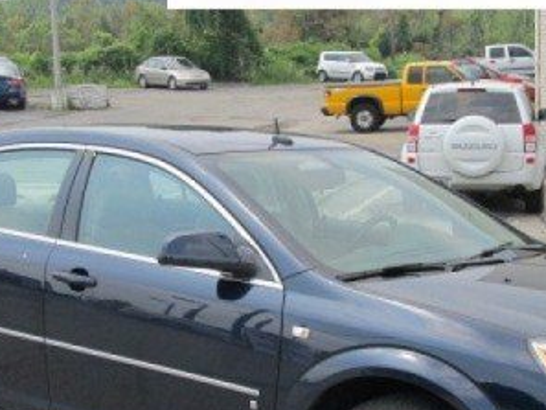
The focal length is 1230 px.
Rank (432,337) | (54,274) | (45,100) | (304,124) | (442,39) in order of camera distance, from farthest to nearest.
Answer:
(442,39), (45,100), (304,124), (54,274), (432,337)

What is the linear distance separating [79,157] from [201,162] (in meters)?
0.65

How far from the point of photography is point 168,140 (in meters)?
5.18

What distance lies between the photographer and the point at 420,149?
15240 mm

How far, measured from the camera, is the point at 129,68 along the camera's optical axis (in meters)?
63.5

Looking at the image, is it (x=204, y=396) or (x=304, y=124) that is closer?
(x=204, y=396)

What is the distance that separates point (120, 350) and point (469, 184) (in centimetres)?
1064

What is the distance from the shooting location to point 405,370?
396 cm

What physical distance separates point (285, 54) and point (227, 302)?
66544 millimetres

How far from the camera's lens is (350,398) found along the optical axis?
166 inches

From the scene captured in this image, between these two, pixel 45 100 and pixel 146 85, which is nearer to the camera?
pixel 45 100

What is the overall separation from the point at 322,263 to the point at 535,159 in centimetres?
1095

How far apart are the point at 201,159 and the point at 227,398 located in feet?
3.41

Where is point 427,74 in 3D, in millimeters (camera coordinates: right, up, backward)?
(3989, 3370, -31697)

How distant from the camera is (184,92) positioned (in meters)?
53.1

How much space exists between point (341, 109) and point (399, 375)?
27653 mm

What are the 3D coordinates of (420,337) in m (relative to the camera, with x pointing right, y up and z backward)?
(0.48, -0.43, -4.00)

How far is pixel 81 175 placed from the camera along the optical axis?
206 inches

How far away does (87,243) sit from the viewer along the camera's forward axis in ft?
16.5

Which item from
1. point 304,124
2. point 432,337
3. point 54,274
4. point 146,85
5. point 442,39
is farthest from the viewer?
point 442,39

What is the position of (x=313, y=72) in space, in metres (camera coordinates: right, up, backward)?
(2.25, 7.35, -68.29)

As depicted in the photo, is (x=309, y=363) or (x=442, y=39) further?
(x=442, y=39)

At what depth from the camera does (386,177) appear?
5.50 metres
